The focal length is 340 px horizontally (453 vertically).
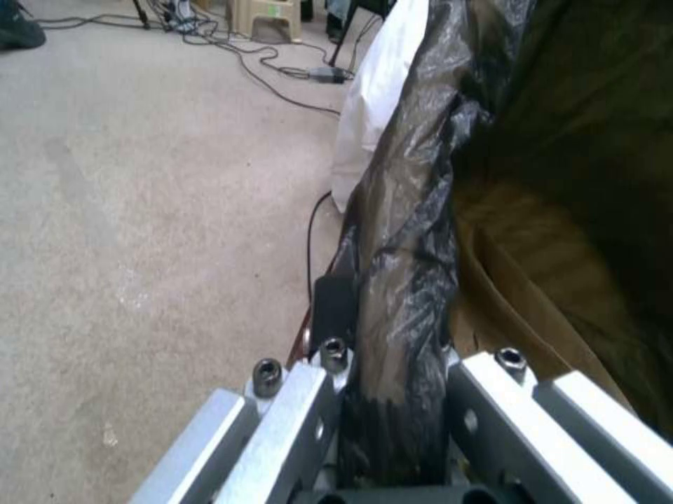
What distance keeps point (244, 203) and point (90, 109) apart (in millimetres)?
499

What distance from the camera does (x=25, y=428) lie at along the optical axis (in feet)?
1.36

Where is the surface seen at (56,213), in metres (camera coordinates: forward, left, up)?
(0.656, 0.539, 0.059)

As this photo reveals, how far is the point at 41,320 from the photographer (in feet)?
1.67

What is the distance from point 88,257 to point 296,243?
0.38m

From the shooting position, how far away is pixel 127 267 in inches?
23.92

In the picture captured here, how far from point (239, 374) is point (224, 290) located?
14.2 centimetres

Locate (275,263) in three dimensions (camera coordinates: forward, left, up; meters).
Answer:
(0.683, 0.118, -0.014)

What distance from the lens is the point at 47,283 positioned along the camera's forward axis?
21.86 inches

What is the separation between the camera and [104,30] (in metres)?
1.24

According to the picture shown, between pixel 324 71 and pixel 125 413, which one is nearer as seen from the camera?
pixel 125 413

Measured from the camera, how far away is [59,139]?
796mm

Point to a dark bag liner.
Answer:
(413, 232)

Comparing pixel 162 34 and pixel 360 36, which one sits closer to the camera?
pixel 162 34

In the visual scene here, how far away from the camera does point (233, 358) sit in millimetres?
532

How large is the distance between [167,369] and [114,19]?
4.402ft

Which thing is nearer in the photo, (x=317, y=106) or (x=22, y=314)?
(x=22, y=314)

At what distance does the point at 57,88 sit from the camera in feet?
3.05
